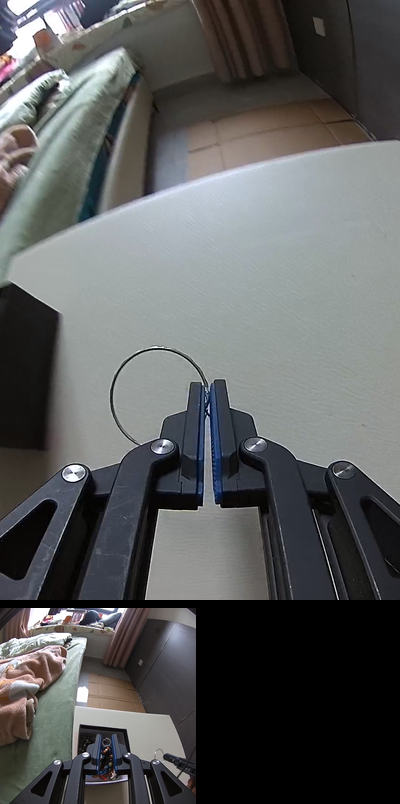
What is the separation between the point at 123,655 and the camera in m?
1.413

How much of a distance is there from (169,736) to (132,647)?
152.9 cm

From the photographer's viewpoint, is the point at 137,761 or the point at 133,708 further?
the point at 133,708

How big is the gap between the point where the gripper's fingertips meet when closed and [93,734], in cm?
7.7

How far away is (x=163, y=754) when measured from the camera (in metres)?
0.227

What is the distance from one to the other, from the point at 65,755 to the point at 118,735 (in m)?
0.133

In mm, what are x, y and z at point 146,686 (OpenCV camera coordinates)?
(603, -261, 1051)

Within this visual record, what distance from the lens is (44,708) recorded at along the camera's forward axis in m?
0.245

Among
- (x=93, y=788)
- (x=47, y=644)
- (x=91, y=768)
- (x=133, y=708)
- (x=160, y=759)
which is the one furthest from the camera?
(x=133, y=708)

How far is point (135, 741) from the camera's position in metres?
0.245

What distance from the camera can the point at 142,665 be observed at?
44.49 inches

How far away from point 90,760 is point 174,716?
0.860 m

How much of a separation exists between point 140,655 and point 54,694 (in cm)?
139.1

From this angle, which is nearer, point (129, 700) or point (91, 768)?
point (91, 768)

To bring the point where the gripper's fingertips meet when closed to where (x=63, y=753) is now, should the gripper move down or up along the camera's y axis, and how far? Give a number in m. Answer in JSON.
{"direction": "down", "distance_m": 0.062}

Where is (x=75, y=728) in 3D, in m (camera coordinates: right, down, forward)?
(-0.060, 0.058, 0.230)

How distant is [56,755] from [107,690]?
1.005 m

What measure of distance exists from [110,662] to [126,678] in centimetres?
40.2

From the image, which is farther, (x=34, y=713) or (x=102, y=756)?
(x=34, y=713)

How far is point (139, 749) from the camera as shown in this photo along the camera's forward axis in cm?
22.7

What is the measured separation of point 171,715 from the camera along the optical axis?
635 millimetres

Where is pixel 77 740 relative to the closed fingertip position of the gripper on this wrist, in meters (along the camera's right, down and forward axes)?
(-0.062, 0.038, 0.084)

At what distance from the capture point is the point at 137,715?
316 millimetres

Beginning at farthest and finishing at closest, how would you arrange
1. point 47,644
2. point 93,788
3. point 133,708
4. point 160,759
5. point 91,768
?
1. point 133,708
2. point 47,644
3. point 160,759
4. point 93,788
5. point 91,768

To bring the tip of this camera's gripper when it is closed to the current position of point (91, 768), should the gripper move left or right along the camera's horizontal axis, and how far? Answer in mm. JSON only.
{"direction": "left", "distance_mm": 17}

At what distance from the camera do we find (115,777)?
6.19 inches

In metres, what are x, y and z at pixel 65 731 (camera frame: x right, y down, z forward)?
(-0.084, 0.064, 0.220)
